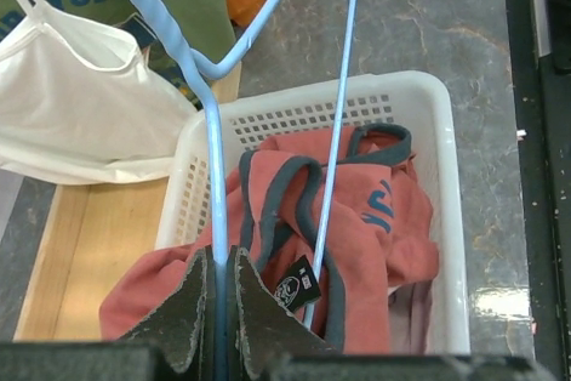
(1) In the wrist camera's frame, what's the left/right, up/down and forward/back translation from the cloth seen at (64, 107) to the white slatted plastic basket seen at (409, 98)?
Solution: Right by 0.316 m, then up by 0.002 m, then back by 0.029 m
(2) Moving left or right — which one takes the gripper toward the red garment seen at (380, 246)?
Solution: Right
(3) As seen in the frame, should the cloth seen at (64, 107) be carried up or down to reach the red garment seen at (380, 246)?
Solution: Down
